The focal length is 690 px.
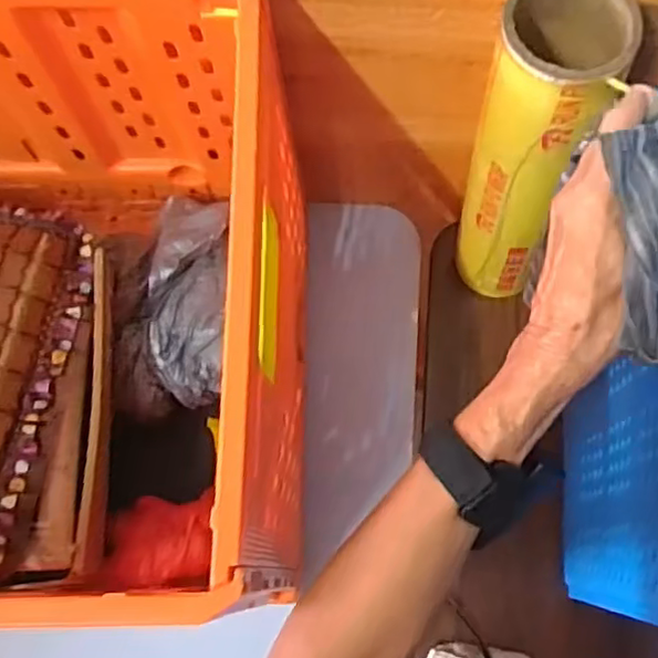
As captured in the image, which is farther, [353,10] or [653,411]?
[353,10]

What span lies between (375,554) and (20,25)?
427 millimetres

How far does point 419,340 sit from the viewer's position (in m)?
0.68

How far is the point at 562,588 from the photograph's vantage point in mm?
583

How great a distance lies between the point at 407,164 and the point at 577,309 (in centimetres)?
37.7

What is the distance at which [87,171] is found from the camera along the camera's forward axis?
684mm

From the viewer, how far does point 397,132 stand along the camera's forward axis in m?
0.63

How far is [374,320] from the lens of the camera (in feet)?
2.22

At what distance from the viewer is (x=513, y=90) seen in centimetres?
45.9

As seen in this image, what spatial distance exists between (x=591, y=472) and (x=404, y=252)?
283 millimetres

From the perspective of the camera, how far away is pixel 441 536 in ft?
1.10

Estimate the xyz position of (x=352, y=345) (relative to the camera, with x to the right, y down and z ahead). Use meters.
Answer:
(0.023, 0.017, 0.668)

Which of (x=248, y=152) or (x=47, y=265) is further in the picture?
(x=47, y=265)

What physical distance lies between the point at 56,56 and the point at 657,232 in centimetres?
44.7

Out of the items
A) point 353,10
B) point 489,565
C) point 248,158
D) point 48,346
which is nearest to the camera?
point 248,158

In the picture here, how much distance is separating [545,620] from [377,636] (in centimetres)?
31.5

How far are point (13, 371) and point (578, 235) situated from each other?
16.02 inches

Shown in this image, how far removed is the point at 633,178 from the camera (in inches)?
12.33

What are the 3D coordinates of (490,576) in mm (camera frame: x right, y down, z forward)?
(145, 224, 600)

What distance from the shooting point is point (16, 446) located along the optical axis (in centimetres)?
51.0

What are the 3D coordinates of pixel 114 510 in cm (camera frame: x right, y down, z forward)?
(-18.1, 15.5, 60.2)

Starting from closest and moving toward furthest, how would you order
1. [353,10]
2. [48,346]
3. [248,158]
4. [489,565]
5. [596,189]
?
[596,189] → [248,158] → [353,10] → [48,346] → [489,565]

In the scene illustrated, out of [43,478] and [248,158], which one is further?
[43,478]
